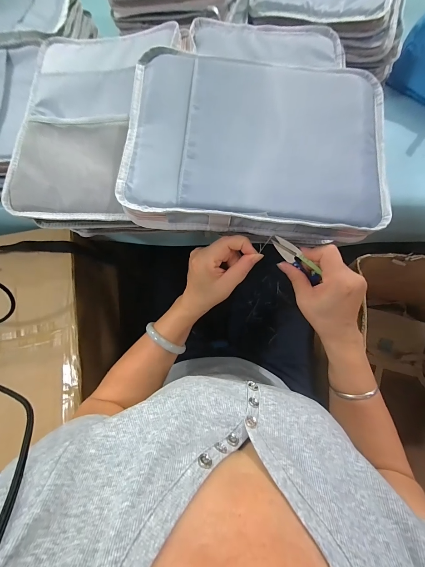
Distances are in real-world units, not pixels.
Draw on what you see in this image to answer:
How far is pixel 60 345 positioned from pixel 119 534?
0.36m

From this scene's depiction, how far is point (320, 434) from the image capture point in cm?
23.8

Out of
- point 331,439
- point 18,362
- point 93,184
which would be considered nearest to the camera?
point 331,439

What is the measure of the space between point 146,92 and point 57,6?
1.250ft

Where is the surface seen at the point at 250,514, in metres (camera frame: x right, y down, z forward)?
(0.025, 0.154, 0.170)

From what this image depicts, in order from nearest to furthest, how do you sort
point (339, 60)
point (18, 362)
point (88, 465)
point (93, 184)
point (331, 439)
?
point (88, 465) < point (331, 439) < point (93, 184) < point (339, 60) < point (18, 362)

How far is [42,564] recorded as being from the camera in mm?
140

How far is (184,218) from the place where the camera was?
305mm

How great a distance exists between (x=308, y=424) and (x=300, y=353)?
13.37 inches

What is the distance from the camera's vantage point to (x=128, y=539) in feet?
0.49

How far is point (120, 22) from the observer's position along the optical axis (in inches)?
18.44

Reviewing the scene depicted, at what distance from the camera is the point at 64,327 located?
17.60 inches

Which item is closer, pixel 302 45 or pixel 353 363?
pixel 353 363

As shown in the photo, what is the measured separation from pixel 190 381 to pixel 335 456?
150 mm

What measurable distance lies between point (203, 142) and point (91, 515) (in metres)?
0.35

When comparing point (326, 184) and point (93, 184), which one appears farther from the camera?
point (93, 184)

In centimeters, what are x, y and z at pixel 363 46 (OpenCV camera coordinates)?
(25.2, -39.3, 42.4)

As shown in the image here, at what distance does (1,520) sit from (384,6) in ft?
2.38

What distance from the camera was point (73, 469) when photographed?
186mm

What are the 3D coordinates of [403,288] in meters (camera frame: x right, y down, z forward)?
(0.575, 0.016, 0.769)

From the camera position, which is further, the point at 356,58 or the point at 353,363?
the point at 356,58

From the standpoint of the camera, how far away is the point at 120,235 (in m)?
0.52

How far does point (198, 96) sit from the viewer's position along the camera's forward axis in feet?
1.03
